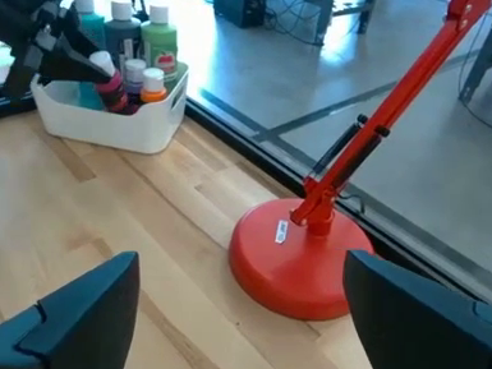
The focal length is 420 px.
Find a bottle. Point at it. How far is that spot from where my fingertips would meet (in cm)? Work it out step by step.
Where the fingertips would meet: pixel (253, 271), depth ≈ 10.9 cm
Bottle: pixel (159, 32), depth ≈ 53.4 cm
Ahead = object depth − fingertip depth = 53.4 − 10.9 = 42.5 cm
Right of the fingertips ≈ -8.0 cm
Down from the fingertips ≈ -23.5 cm
Distance = √(ahead² + right² + down²) = √(42.5² + (-8.0)² + (-23.5)²) = 49.2 cm
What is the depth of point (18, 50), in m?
0.40
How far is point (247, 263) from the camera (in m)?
0.40
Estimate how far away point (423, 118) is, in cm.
245.3
